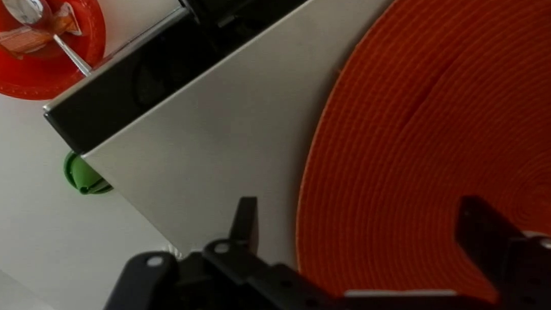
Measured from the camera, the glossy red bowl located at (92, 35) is 15.6 in away.
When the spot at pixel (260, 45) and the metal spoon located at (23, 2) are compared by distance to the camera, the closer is the spot at pixel (260, 45).
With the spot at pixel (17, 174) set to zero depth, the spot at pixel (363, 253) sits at -8.6 in.
